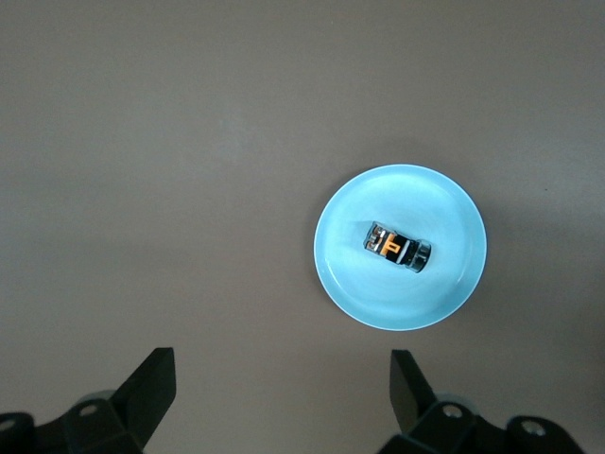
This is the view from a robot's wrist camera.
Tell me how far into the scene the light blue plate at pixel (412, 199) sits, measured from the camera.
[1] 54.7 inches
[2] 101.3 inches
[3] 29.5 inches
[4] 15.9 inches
4
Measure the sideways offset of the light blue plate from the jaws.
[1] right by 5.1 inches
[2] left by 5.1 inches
1
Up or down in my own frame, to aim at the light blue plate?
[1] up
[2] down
1
